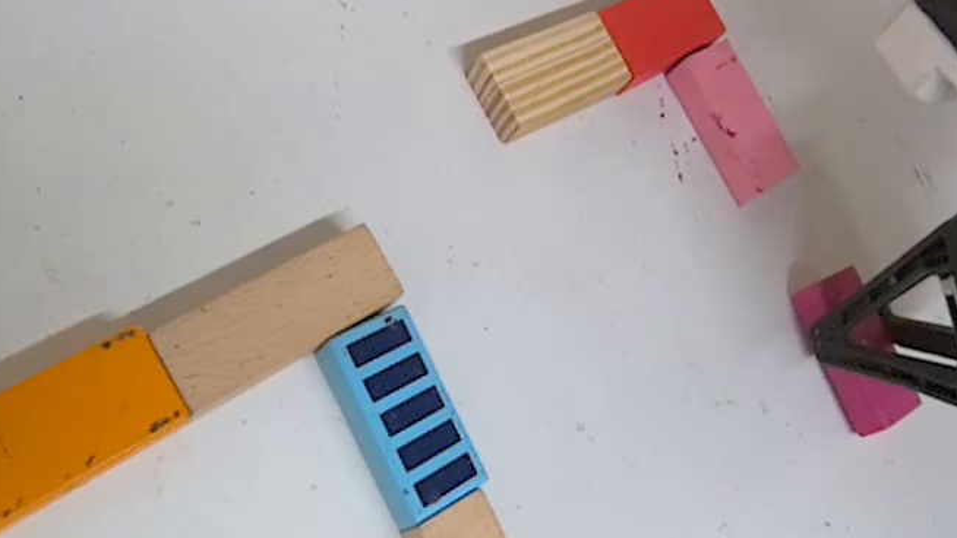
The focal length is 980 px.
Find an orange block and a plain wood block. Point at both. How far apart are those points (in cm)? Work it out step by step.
Orange block: pixel (100, 404), depth ≈ 25.4 cm
Plain wood block: pixel (265, 325), depth ≈ 28.2 cm
Difference in the image plane ≈ 4.1 cm
Depth difference = 28.2 − 25.4 = 2.8 cm
Distance = √(difference in the image plane² + depth difference²) = √(4.1² + 2.8²) = 5.0 cm
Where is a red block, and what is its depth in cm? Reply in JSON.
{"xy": [666, 21], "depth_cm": 39.7}
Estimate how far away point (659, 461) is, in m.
0.345
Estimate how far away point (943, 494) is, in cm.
40.5
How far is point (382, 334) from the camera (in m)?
0.298
